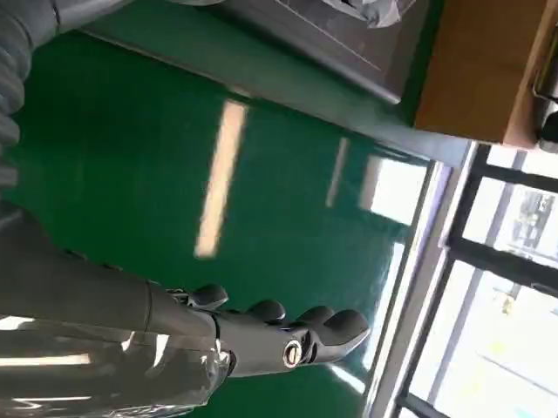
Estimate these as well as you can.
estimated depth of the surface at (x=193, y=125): 291 mm
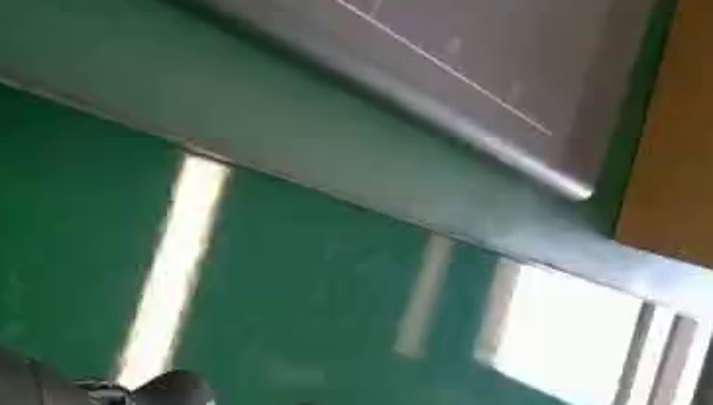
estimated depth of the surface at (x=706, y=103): 518 mm
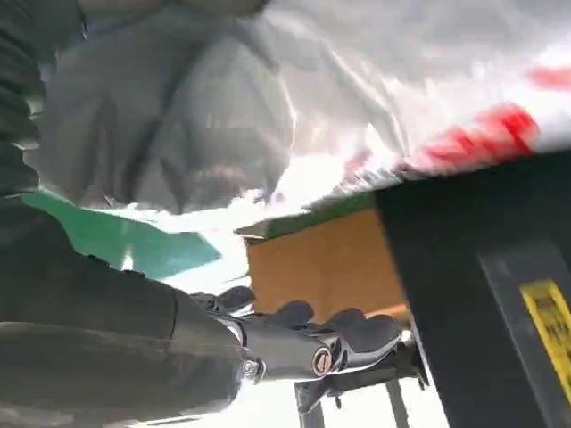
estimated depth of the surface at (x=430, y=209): 275 mm
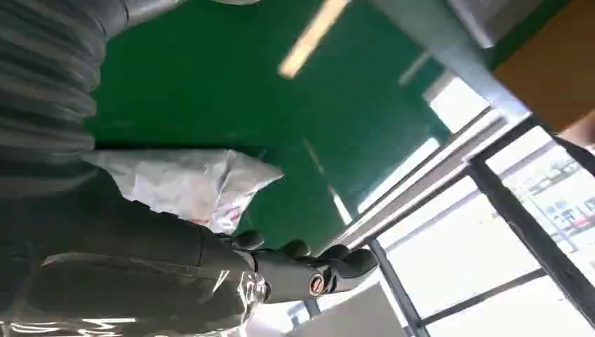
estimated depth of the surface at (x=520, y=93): 382 mm
